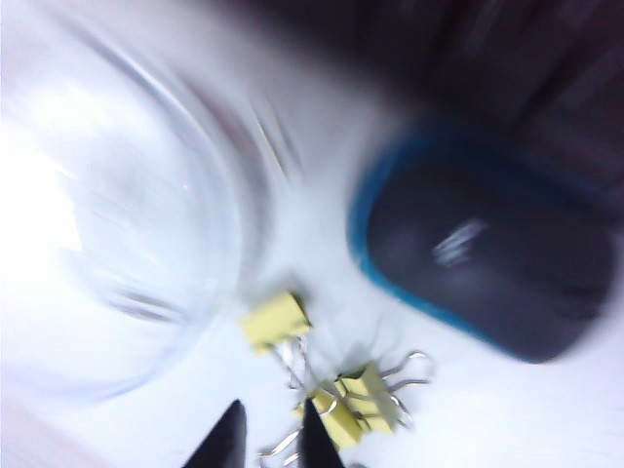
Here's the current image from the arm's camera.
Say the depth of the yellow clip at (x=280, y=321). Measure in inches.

~6.8 inches

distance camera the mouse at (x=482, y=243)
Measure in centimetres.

~12.4 centimetres

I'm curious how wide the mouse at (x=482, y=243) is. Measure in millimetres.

~52 millimetres

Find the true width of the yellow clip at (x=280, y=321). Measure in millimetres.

~17 millimetres

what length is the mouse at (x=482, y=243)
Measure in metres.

~0.078 metres

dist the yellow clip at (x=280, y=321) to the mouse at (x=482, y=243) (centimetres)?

~8.5 centimetres

